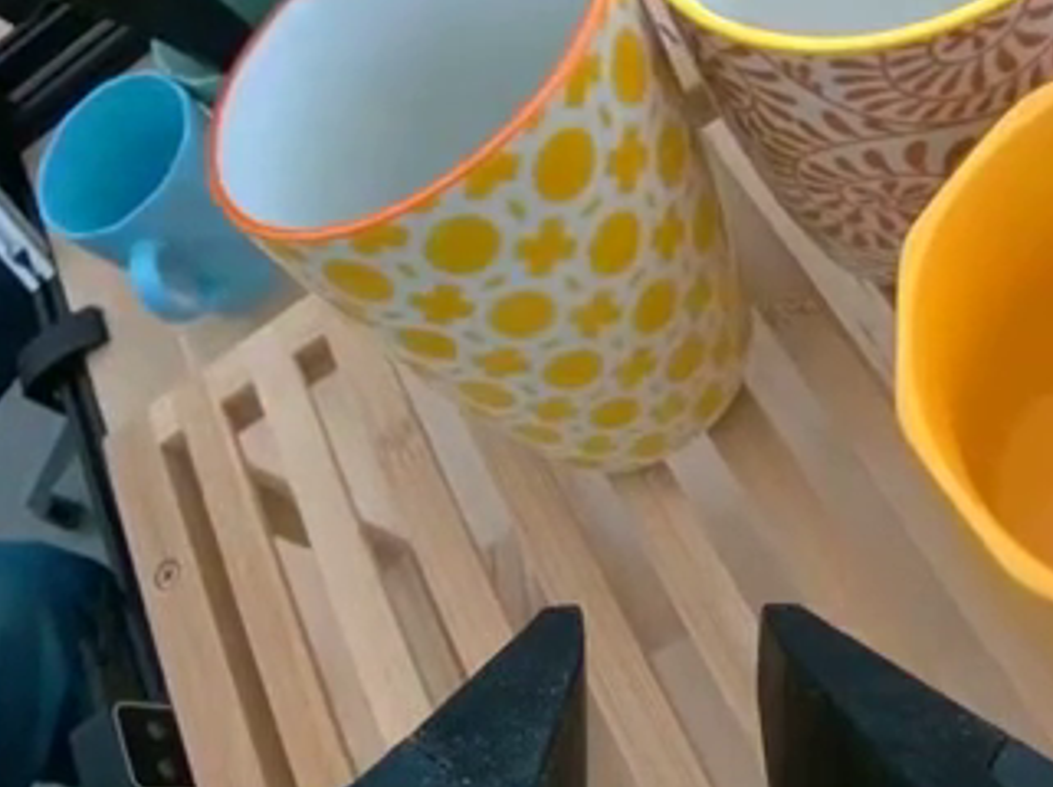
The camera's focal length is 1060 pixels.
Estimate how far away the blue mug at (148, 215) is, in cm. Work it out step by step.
Real size ≈ 11.3 cm
Edge pixels: (91, 97), (197, 316)
Size in the image = √((197 − 91)² + (316 − 97)²) = 243 px
Distance = focal length × real size / size in the image = 1060 × 11.3 / 243 = 49.3 cm
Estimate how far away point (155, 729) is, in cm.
45.6
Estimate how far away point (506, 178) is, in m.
0.17
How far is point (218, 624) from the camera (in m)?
0.30
